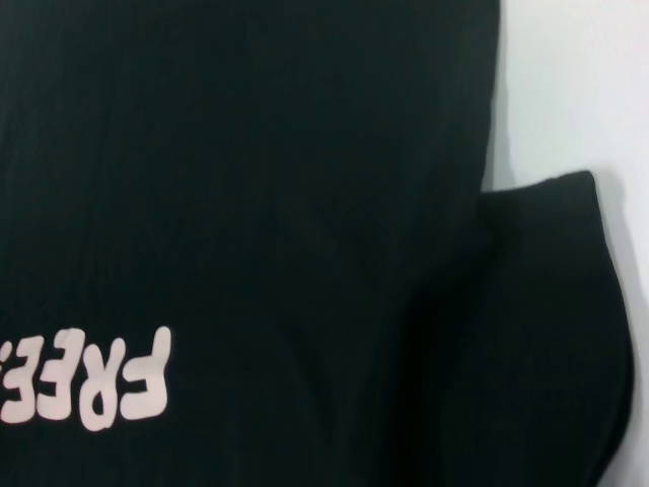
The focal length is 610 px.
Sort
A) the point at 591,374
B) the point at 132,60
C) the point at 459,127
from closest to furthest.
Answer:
the point at 591,374 → the point at 459,127 → the point at 132,60

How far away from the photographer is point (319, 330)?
275mm

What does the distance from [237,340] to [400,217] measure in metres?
0.101

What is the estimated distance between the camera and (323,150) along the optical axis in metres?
0.307

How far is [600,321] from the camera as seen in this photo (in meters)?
0.213

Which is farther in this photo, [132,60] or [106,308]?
[132,60]

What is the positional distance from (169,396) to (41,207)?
0.677ft

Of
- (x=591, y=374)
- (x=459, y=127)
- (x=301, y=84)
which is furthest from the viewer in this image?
(x=301, y=84)

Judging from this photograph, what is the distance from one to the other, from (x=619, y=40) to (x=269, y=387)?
0.205m

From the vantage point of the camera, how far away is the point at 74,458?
34.1 cm

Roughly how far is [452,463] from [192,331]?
15.3cm

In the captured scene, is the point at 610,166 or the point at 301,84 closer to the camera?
the point at 610,166

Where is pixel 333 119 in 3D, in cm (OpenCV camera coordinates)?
(0.1, -6.4, 31.0)

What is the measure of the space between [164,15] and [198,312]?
22.7 centimetres

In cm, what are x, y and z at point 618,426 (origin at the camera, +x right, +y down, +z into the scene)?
(9.3, 5.9, 20.1)

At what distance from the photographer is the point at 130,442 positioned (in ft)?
1.050

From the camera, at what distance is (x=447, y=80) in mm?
278

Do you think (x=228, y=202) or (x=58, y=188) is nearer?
(x=228, y=202)

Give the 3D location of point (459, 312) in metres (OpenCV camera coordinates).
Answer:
(0.051, 0.027, 0.241)

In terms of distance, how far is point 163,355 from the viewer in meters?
0.326

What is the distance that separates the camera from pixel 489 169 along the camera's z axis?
25.5cm

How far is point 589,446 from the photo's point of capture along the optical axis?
202 mm

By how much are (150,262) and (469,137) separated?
0.642ft
